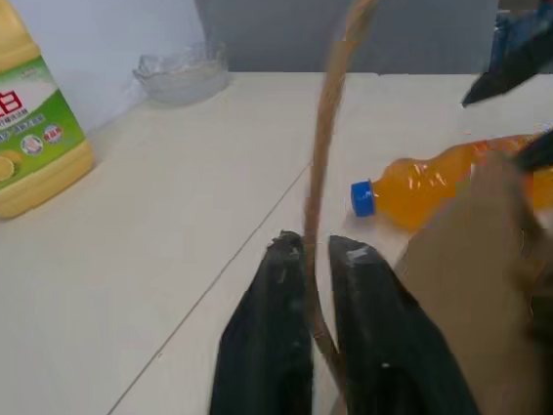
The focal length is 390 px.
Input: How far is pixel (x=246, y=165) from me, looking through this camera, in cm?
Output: 43.8 centimetres.
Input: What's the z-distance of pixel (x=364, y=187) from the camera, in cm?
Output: 29.7 centimetres.
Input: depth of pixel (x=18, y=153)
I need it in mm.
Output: 420 millimetres.
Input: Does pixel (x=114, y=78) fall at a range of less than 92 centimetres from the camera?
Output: Yes.
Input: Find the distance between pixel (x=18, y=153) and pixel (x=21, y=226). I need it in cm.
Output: 8.1 centimetres.
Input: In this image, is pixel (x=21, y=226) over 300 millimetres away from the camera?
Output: Yes.
